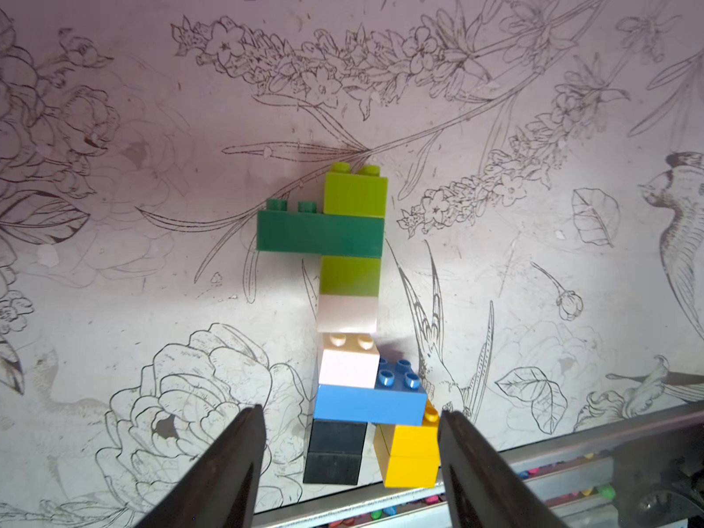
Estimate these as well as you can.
the depth at the spot at column 479, row 145? (in inches) 7.2
need distance the spot at column 10, row 160 to the spot at column 93, row 415
(in inches) 5.5
Can you tell how far the spot at column 547, row 261 is from the camera? (in inches) 8.0
Estimate depth: the spot at column 607, row 178. (in inches) 7.8
Please identify which of the spot at column 671, row 324 and the spot at column 93, row 415 is nearest the camera. spot at column 93, row 415
What's the distance from my viewpoint to the spot at column 447, row 84? (in inches) 6.9
Need depth of the spot at column 10, row 160 from the camera. (in inches) 6.0
how far is the spot at column 671, row 324 from the spot at column 607, row 178 in real life
(in inches) 4.9
